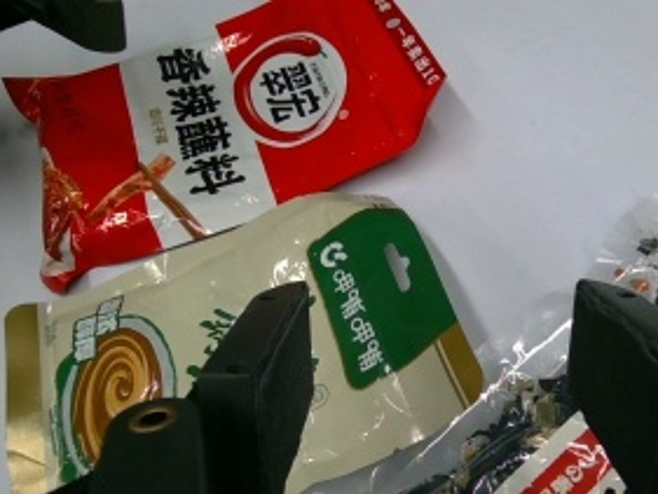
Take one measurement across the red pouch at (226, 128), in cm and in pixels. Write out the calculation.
Physical size: about 20.0 cm
Edges: (43, 182), (439, 67)
Size in pixels = sqrt((439 - 43)^2 + (182 - 67)^2) = 412 px
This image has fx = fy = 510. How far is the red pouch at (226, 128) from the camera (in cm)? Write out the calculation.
Distance = focal length * physical size / size in pixels = 510 * 20.0 / 412 = 24.8 cm
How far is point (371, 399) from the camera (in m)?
0.180
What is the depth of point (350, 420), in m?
0.179
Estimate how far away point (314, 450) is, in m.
0.179
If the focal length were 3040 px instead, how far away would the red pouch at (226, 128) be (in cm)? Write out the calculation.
Distance = focal length * physical size / size in pixels = 3040 * 20.0 / 412 = 147.6 cm
